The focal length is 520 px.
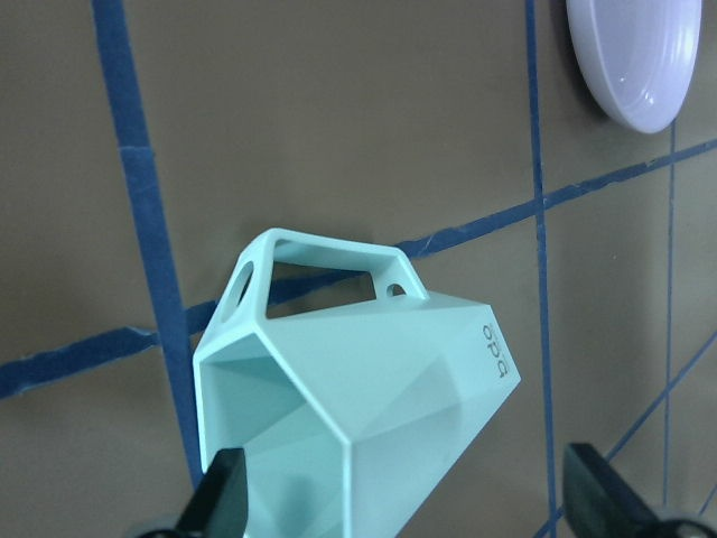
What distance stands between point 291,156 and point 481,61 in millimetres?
135

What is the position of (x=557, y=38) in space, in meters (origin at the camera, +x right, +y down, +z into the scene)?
(0.123, -0.145, 0.325)

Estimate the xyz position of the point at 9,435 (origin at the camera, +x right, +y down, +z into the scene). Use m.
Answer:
(-0.100, 0.046, 0.146)

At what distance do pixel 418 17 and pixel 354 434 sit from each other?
0.195 meters

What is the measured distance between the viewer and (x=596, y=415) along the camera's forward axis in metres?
0.422

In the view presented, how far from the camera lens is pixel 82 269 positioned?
15.5 cm

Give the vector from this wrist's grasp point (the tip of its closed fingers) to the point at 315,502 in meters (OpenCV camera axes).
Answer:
(-0.028, 0.023, 0.020)

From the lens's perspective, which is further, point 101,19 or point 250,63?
point 250,63

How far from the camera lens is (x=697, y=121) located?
0.522 meters

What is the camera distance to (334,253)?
0.203 m

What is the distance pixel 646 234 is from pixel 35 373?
0.468 metres

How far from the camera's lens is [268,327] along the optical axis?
0.486ft

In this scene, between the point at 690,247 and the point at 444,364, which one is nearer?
the point at 444,364

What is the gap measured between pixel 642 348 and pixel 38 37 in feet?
1.650

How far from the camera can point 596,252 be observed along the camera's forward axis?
0.393 m

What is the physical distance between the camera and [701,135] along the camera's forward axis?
0.537m

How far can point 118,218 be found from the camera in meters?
0.161

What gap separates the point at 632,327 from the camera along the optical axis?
0.457 m

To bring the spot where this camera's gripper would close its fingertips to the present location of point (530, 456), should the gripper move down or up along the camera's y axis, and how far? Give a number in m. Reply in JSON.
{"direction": "down", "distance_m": 0.069}

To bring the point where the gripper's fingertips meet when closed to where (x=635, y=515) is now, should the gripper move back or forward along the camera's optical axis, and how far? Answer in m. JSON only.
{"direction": "back", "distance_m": 0.051}

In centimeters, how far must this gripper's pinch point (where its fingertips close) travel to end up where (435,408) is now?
1.8

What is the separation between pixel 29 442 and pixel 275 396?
0.080 meters

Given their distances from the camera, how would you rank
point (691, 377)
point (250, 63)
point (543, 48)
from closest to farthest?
point (250, 63), point (543, 48), point (691, 377)

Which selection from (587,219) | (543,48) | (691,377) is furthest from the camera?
(691,377)

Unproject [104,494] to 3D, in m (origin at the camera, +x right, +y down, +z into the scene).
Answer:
(-0.082, 0.071, 0.165)

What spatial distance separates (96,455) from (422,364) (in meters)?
0.107
